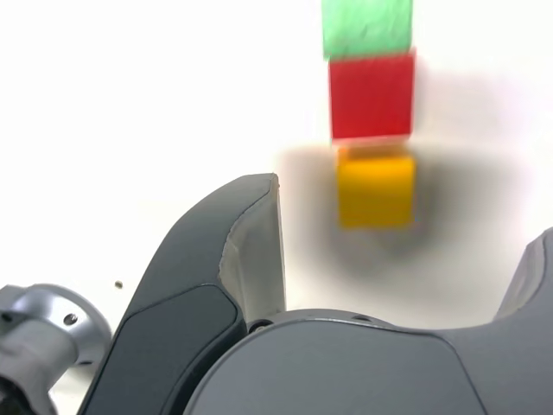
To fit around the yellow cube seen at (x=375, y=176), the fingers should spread 4.1 cm.
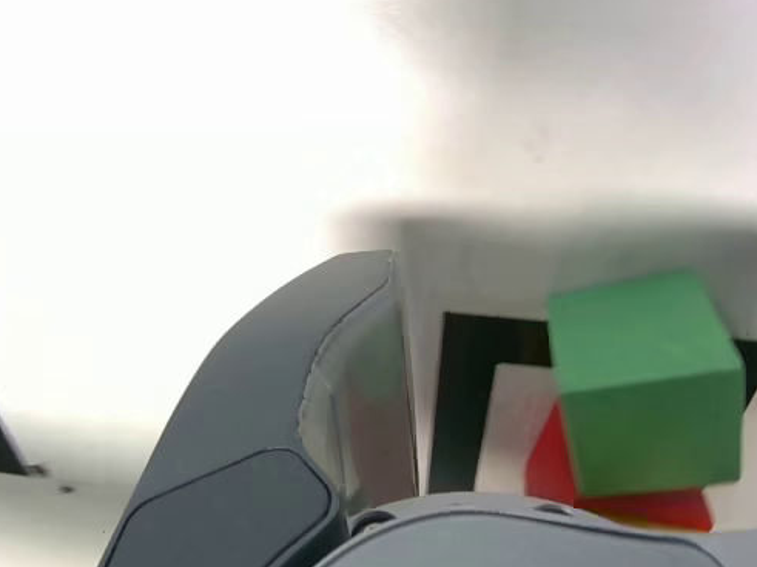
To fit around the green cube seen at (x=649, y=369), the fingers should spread 3.9 cm.
